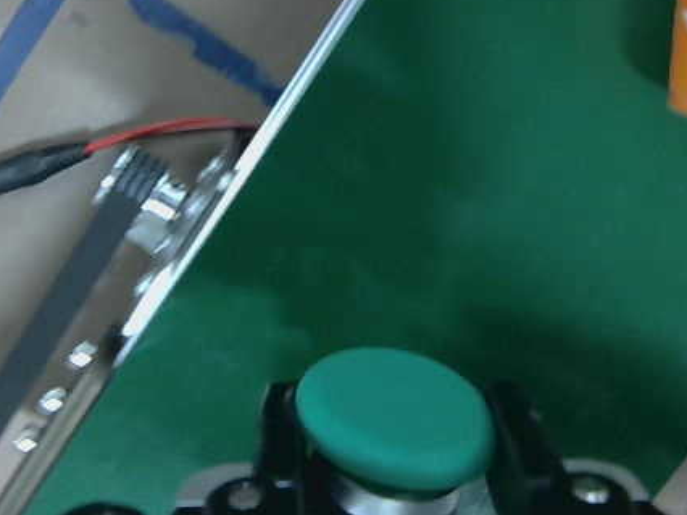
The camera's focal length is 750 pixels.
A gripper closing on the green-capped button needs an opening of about thirty-seven millimetres.
